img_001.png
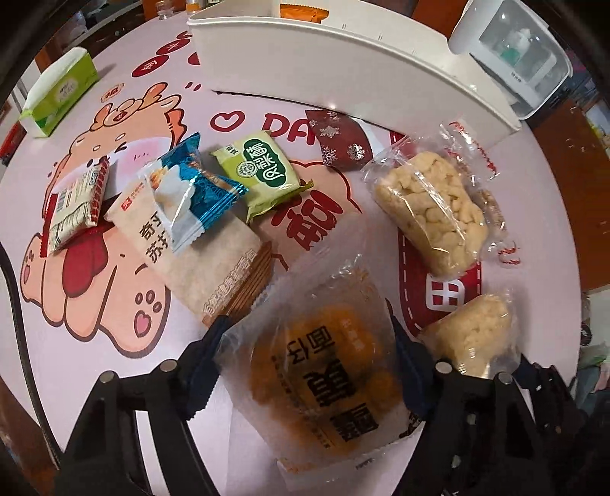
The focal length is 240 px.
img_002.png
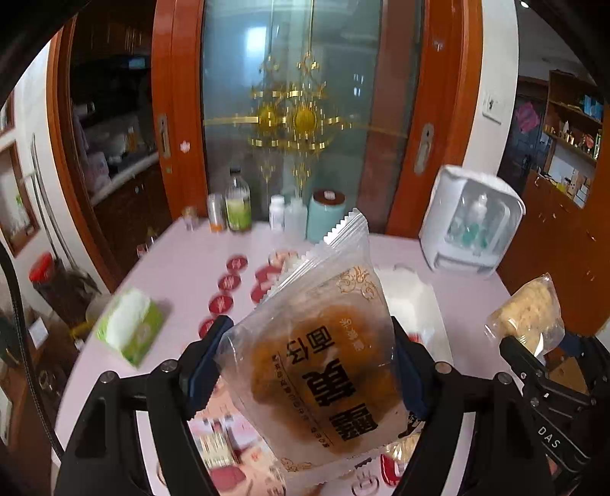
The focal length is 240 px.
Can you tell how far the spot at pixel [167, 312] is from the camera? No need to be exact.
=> 45 cm
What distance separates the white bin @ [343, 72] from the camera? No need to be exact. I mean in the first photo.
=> 14 cm
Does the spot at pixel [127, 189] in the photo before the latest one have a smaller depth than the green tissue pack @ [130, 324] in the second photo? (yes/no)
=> yes
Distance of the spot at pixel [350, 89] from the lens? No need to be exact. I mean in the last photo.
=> 49 cm
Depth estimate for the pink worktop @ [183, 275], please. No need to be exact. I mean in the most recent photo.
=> 54 cm
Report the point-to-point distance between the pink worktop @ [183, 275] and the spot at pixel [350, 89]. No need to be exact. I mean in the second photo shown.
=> 65 cm
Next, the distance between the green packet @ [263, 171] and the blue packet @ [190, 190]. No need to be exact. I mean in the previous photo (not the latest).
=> 5 cm
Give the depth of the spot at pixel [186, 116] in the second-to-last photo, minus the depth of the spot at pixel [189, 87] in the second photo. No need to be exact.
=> -31 cm
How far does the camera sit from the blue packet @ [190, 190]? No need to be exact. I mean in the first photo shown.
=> 10 cm
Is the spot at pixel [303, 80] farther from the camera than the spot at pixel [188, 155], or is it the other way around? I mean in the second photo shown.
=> the spot at pixel [188, 155]
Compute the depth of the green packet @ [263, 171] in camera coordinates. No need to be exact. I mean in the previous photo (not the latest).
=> 14 cm
